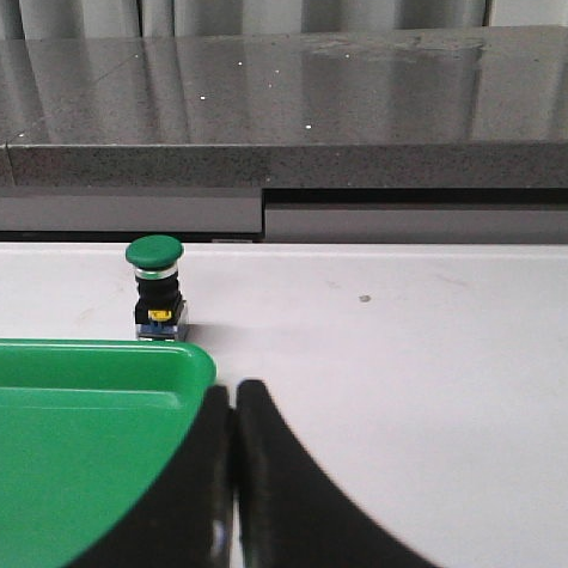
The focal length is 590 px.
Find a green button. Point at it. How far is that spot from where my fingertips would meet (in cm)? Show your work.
Where the fingertips would meet: at (244, 428), depth: about 11.7 cm
Green button: at (154, 251), depth: about 38.3 cm
Forward = object depth - fingertip depth = 38.3 - 11.7 = 26.6 cm
Right of the fingertips: about -5.2 cm
Down from the fingertips: about -4.2 cm
Total distance = sqrt(forward^2 + right^2 + down^2) = sqrt(26.6^2 + (-5.2)^2 + (-4.2)^2) = 27.4 cm
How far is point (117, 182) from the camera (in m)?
0.527
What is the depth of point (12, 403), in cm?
37.3
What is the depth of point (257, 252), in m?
0.537
